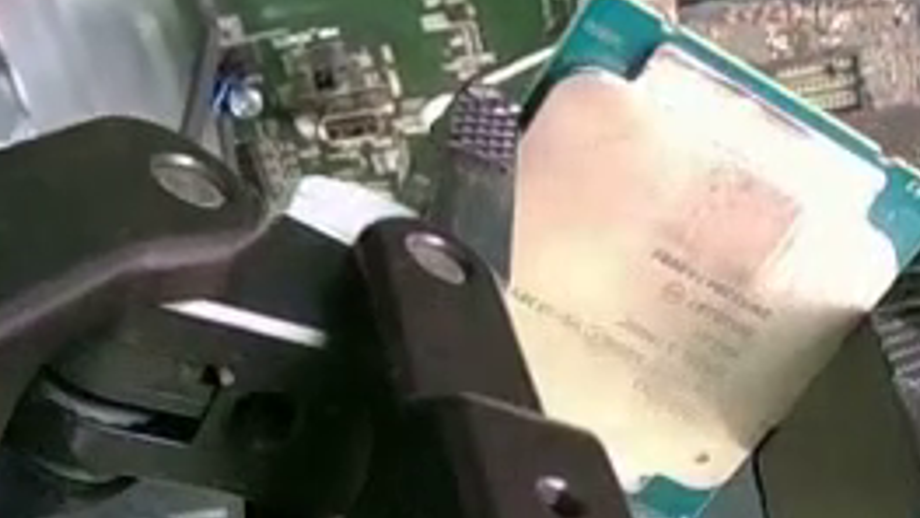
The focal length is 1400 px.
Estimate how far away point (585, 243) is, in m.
0.146
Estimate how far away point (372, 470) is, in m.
0.096
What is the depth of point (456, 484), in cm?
8.5
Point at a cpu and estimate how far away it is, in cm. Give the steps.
Position in the image: (697, 306)
Edges: (516, 166), (824, 359)
Size in pixels = √((824 − 516)² + (359 − 166)²) = 363 px
Physical size ≈ 4.0 cm
Distance from the camera = focal length × physical size / size in pixels = 1400 × 4.0 / 363 = 15.4 cm
